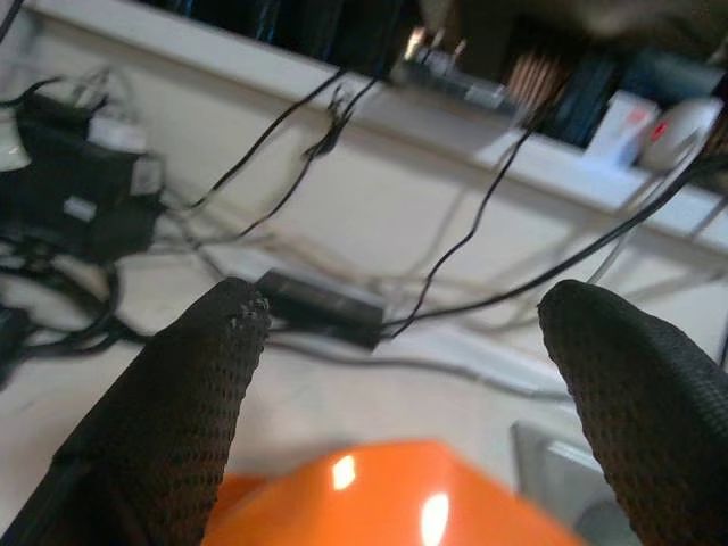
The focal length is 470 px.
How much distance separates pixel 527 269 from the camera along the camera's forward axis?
45.1 centimetres

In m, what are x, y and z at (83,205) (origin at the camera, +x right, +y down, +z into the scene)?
(-0.252, -0.062, 0.407)

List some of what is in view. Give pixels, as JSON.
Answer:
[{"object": "orange bowls", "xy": [387, 502]}]

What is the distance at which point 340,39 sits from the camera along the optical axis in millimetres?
466

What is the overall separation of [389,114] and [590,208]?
0.671 ft

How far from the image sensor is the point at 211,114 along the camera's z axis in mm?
492

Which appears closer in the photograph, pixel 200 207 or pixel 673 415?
pixel 673 415

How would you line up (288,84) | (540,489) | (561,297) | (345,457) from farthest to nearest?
(288,84) > (540,489) > (345,457) > (561,297)

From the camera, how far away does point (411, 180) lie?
0.460 m

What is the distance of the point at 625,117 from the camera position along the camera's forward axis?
1.403ft

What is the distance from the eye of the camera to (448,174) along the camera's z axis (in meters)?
0.451

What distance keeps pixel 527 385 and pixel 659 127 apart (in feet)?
0.883

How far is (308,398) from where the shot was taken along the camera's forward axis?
35.5cm

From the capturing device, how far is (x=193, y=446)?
67 mm

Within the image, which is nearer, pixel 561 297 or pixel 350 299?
pixel 561 297

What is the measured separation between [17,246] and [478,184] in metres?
0.413

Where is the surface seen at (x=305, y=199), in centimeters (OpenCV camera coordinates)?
(-6.6, -8.1, 49.4)

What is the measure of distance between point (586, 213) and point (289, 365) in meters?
0.304
